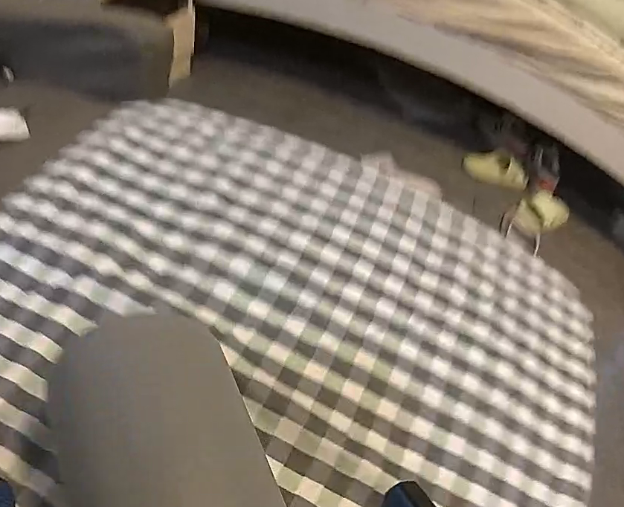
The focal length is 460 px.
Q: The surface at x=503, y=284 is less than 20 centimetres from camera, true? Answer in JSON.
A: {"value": false}
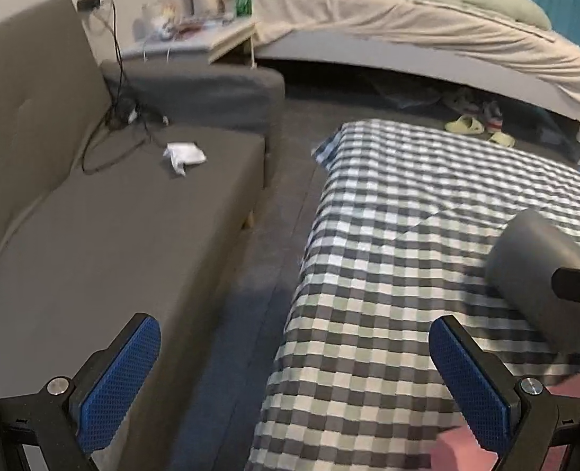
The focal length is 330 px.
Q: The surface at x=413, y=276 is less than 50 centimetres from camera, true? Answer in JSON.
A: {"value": true}
